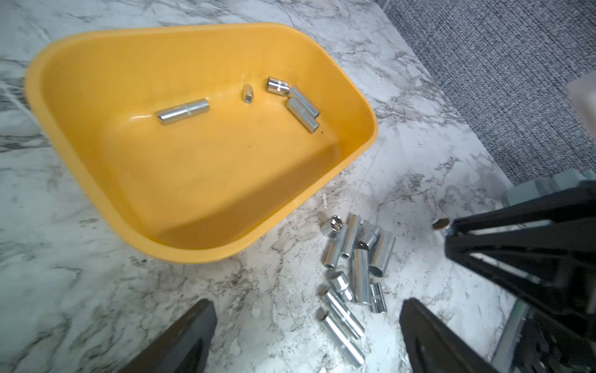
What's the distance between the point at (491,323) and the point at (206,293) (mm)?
about 331 millimetres

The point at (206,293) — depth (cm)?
about 15.0 centimetres

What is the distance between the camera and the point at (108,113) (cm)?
about 15.9 centimetres

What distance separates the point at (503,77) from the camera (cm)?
about 46.6 centimetres

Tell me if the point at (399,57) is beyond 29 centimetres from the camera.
yes

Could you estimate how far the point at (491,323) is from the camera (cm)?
about 25.8 centimetres

